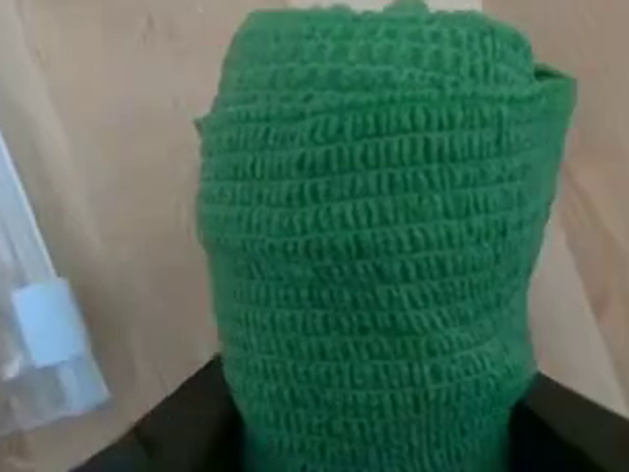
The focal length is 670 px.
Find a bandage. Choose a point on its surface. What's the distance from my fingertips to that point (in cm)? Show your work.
Where the fingertips would meet: at (361, 379), depth ≈ 10.9 cm
Bandage: at (375, 290), depth ≈ 7.5 cm
Forward = object depth - fingertip depth = 7.5 - 10.9 = -3.4 cm
Right of the fingertips ≈ -0.2 cm
Down from the fingertips ≈ -1.6 cm
Distance = √(forward² + right² + down²) = √((-3.4)² + (-0.2)² + (-1.6)²) = 3.8 cm
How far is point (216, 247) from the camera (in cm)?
8.2
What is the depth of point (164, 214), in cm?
12.7
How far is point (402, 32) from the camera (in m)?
0.077
